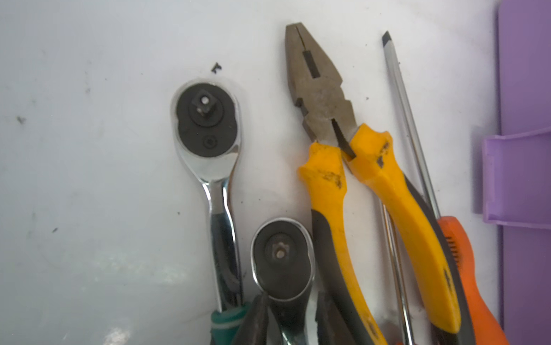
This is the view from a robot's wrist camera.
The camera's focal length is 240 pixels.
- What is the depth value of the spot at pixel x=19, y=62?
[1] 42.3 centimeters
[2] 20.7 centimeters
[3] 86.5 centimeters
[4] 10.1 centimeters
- 4
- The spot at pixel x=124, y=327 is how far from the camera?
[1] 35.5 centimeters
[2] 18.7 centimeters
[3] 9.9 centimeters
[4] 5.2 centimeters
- 3
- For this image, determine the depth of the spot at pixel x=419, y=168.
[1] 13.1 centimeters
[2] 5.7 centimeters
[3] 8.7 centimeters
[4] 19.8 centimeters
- 1
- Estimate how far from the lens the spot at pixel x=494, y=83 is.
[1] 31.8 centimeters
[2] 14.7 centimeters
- 2
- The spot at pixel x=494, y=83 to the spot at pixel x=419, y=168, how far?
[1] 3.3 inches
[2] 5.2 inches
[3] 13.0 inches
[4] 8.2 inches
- 1
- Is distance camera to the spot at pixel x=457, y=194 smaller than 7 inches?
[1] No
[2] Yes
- 2
